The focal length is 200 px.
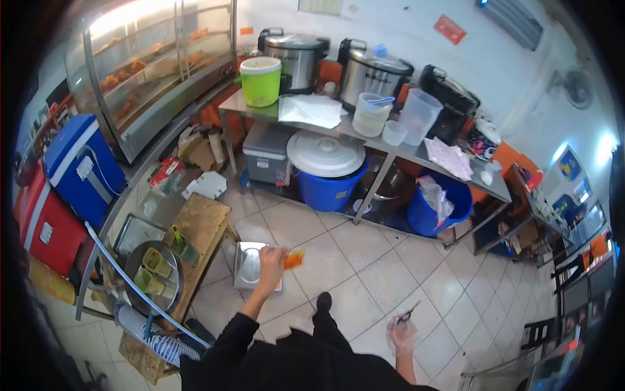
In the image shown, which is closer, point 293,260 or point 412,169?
point 293,260

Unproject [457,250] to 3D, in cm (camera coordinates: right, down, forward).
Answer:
(127.0, 49.5, 147.9)

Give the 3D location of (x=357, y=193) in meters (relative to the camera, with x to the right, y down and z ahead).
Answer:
(0.275, -0.018, 1.452)

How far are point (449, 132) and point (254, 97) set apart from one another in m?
1.231

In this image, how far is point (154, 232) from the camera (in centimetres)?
106.1

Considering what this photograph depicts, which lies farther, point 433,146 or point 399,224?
point 399,224

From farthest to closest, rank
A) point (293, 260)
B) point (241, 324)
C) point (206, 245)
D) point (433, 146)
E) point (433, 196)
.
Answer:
point (433, 196)
point (433, 146)
point (206, 245)
point (293, 260)
point (241, 324)

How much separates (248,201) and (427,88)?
1508 mm

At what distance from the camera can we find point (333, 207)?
55.75 inches

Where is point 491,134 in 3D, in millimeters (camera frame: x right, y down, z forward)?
(1175, -422, 943)

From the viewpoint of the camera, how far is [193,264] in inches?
32.09

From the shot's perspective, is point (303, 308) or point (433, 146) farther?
point (303, 308)

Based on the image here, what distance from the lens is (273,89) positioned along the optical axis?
3.009 feet

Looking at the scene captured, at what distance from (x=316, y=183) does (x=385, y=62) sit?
81.8 centimetres

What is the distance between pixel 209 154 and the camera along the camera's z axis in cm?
149.5

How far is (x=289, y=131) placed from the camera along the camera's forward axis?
52.07 inches

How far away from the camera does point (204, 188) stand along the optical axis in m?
1.369

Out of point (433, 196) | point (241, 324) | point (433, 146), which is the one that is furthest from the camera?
point (433, 196)

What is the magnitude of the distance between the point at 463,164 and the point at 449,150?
0.507 feet

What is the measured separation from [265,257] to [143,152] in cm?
84.2

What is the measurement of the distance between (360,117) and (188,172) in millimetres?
1411

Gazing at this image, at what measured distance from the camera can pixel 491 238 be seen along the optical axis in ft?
4.719

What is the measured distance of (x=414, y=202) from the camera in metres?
1.483
